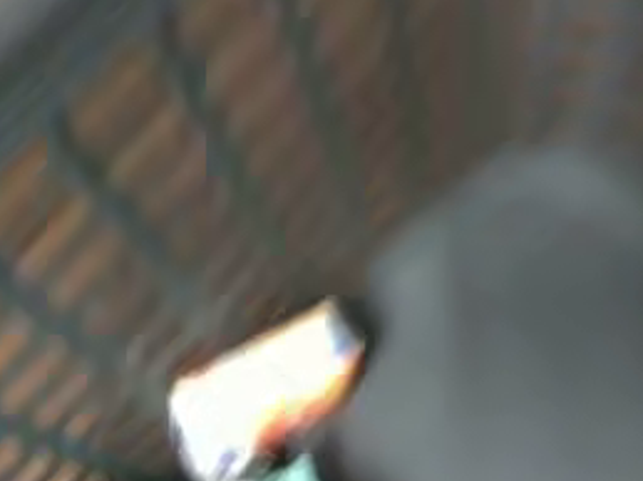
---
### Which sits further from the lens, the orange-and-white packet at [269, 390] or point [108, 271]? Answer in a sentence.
The orange-and-white packet at [269, 390], it's more distant.

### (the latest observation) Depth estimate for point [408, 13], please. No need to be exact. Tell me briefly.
Somewhere near 11 in.

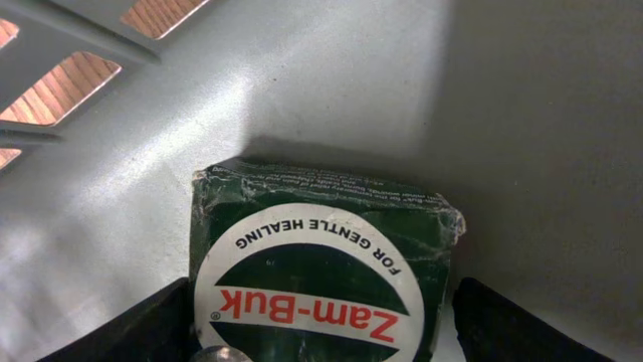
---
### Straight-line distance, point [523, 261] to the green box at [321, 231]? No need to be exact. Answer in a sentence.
My estimate is 3 in.

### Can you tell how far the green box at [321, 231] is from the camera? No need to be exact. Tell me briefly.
Approximately 3 in.

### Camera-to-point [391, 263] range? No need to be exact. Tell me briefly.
Estimated at 3 in.

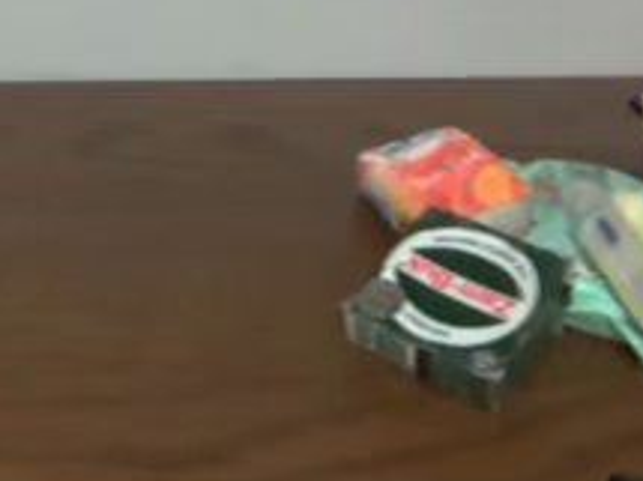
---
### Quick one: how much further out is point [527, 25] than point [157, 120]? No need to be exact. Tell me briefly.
4 in.

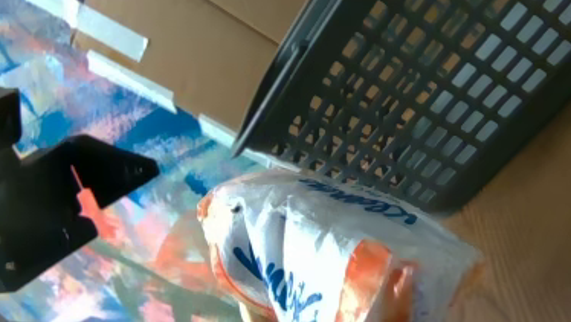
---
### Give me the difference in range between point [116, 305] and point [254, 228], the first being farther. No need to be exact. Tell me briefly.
47 in, approximately.

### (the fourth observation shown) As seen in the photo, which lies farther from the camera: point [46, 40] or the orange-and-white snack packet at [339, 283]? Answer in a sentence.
Point [46, 40] lies farther out.

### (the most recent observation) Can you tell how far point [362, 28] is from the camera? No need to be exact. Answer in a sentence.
I'd say 19 in.

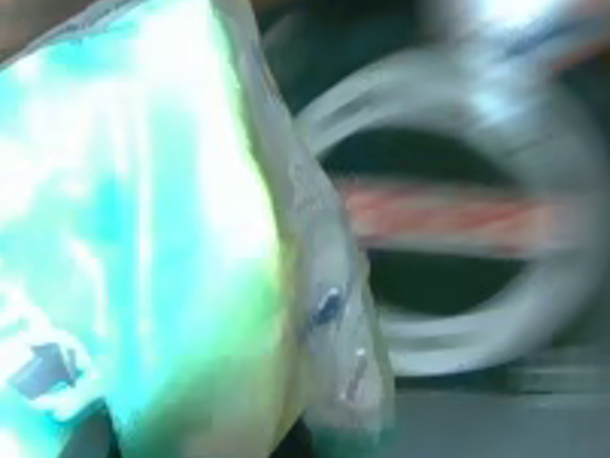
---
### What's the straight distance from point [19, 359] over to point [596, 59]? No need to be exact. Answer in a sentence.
It's about 6 in.

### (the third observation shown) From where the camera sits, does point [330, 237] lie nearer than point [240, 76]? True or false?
true

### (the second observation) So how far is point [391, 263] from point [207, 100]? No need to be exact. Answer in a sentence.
I'd say 3 in.

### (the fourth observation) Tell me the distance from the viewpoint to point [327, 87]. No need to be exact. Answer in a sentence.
I'd say 20 in.

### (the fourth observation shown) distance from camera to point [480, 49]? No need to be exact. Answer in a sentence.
It's roughly 19 in from the lens.

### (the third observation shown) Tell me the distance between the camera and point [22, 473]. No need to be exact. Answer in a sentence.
The depth is 12 in.

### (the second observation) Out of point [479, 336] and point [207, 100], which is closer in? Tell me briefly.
Point [479, 336], it seems.

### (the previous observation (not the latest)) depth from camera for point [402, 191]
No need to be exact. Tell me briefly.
Depth: 23 in.

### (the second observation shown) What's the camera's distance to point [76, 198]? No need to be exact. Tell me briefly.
Roughly 4 in.

